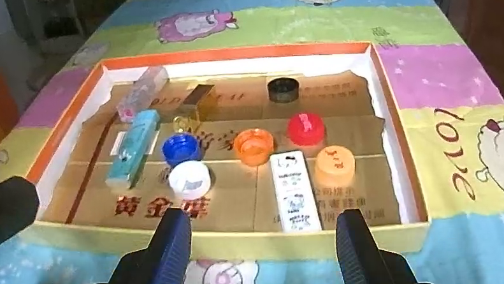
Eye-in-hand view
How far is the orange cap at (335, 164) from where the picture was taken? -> around 0.288 m
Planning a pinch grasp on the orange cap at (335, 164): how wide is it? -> around 0.030 m
